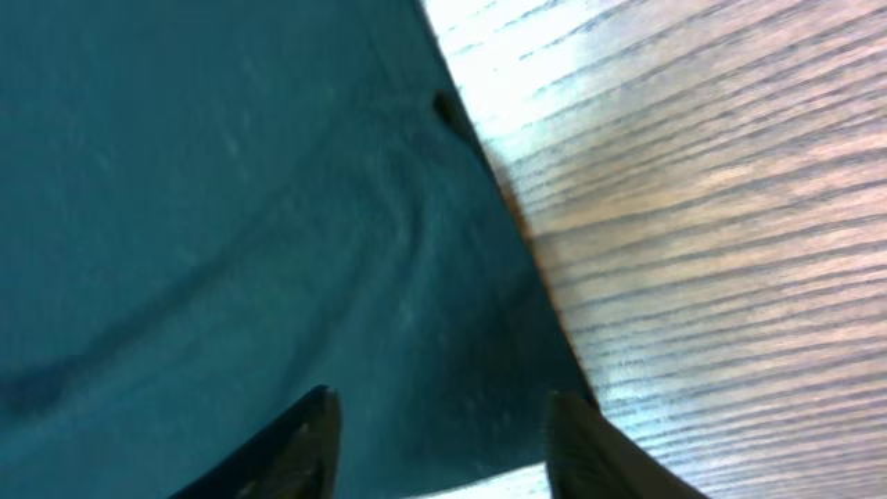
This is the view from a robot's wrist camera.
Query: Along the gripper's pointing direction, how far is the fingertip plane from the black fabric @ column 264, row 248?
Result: Close to 8.8 cm.
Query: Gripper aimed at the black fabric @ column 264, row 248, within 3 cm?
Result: Nope.
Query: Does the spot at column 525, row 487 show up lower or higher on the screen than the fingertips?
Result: In the camera image, the spot at column 525, row 487 appears lower than the fingertips.
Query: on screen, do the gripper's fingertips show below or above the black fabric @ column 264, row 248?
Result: In the image, the gripper's fingertips are below the black fabric @ column 264, row 248.
